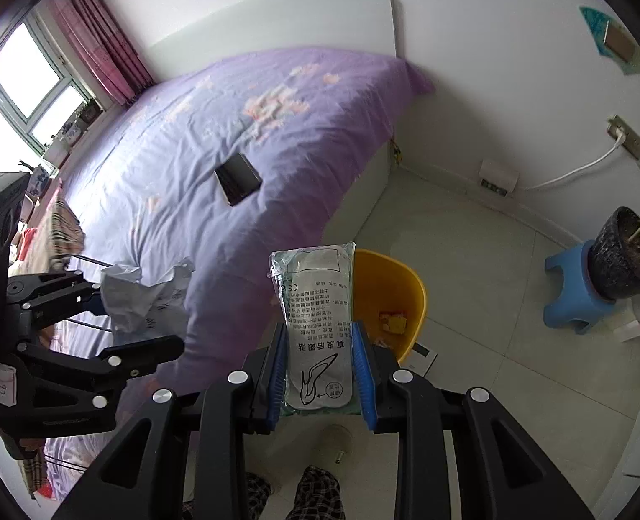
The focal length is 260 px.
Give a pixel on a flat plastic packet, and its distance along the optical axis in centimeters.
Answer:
(315,319), 12.0 centimeters

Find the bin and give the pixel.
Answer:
(411, 290)

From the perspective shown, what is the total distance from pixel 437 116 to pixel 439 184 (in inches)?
12.59

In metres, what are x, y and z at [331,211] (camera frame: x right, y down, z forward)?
(0.024, -0.103, 0.544)

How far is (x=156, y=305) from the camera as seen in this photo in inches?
4.95

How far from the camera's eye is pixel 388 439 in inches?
24.03

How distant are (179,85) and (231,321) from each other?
1408 millimetres

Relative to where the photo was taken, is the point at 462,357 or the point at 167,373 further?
the point at 462,357

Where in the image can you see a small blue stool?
[570,298]

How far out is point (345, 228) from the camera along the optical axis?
804 mm

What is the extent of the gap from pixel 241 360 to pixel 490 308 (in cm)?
76.4

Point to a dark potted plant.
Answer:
(620,256)

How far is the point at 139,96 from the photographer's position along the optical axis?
4.109 ft

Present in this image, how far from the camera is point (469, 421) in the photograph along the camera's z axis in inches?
2.16

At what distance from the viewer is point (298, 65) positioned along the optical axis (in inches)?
25.62

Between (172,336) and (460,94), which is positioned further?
(460,94)

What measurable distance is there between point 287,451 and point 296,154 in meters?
0.836

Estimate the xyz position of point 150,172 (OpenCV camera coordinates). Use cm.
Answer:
(-54.7, -28.2, 66.5)

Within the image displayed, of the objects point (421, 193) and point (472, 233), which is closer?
point (472, 233)

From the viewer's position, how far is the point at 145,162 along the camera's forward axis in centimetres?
72.0

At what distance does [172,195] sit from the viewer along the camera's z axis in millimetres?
551
